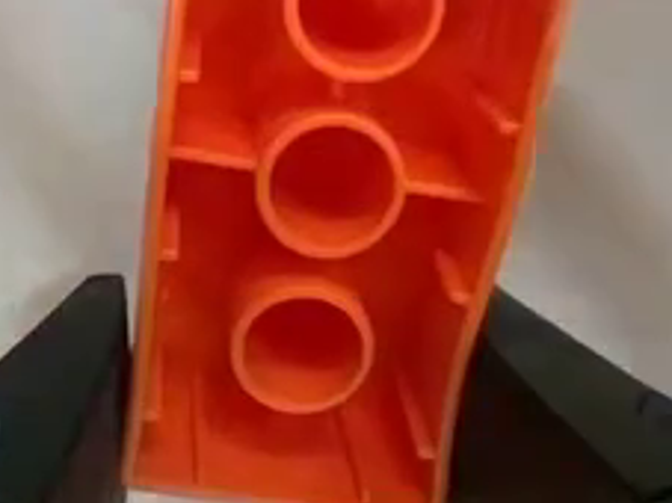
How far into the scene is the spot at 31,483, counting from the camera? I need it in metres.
That's 0.062 m.
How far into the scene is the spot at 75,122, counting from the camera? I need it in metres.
That's 0.183 m.
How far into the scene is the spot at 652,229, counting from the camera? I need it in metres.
That's 0.169 m.
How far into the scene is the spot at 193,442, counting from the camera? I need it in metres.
That's 0.094 m.
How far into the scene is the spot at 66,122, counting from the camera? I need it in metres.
That's 0.184 m.
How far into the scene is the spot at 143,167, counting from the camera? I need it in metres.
That's 0.183 m.
